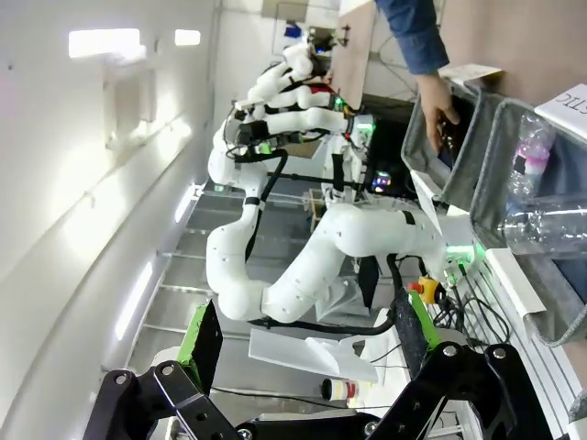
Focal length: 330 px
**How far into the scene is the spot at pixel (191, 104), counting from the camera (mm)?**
4130 millimeters

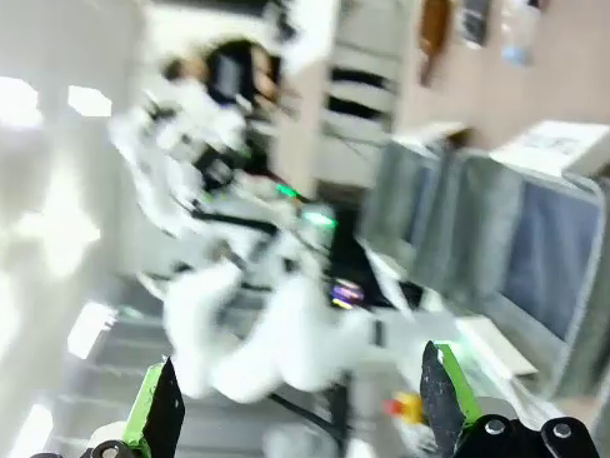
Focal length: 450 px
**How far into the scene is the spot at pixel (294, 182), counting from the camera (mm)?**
2005 millimeters

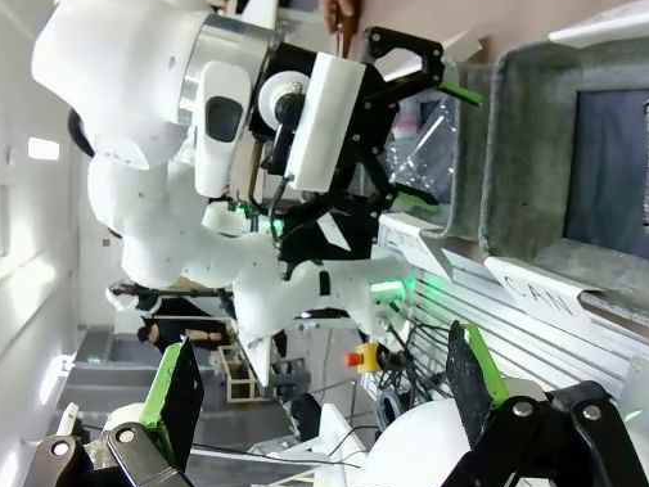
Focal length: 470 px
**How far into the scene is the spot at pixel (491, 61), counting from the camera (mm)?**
584 millimeters

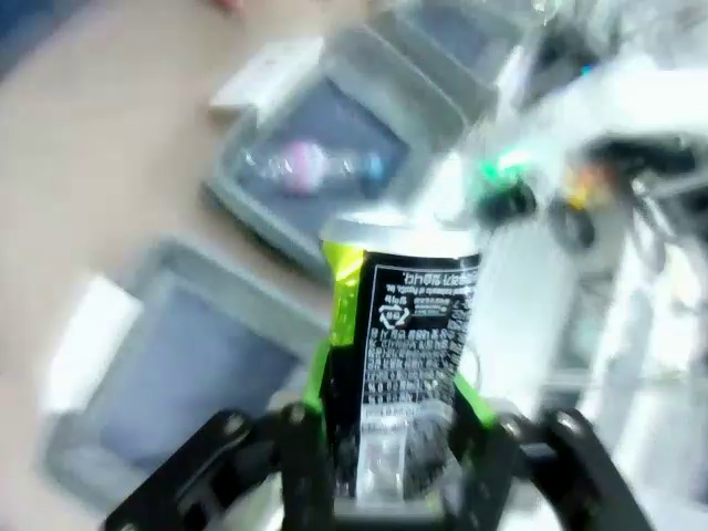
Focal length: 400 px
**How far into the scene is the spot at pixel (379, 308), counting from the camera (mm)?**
107 millimeters

